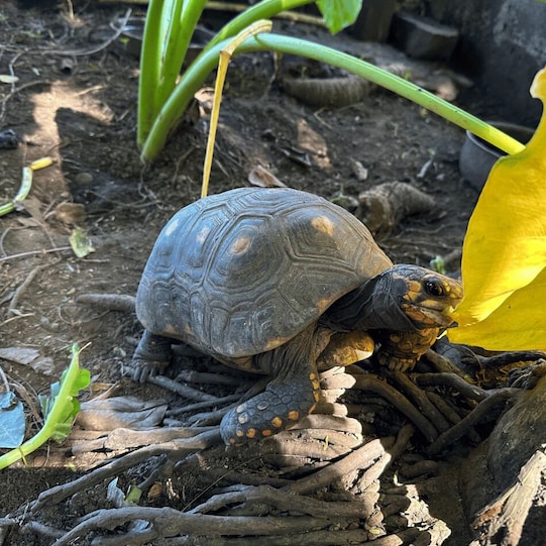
Prompt: What's the camera's distance to the dry stick at pixel (125, 464)? Tell me briefly.
Response: Roughly 23.2 inches.

Prompt: How far apart, point to point, are the twig at pixel (192, 523) and the dry stick at pixel (125, 464)? Tell me briefly.
Response: Close to 3.7 inches.

Prompt: What is the true 3D distance from the green stem with leaves at pixel (324, 58) to the tree root at pixel (473, 419)? Tell me briefly.
Response: Approximately 18.5 inches.

Prompt: please estimate depth for the tree root at pixel (473, 419)
Tell me briefly.
Response: 23.4 inches.

Prompt: Tell me the distance from the viewpoint to the spot at (320, 297). Tell me briefly.
Response: I'd estimate 26.0 inches.

Prompt: How far away does the green stem with leaves at pixel (324, 58) sit from the point where this was shot? Tell me briefly.
Response: Looks like 31.2 inches.

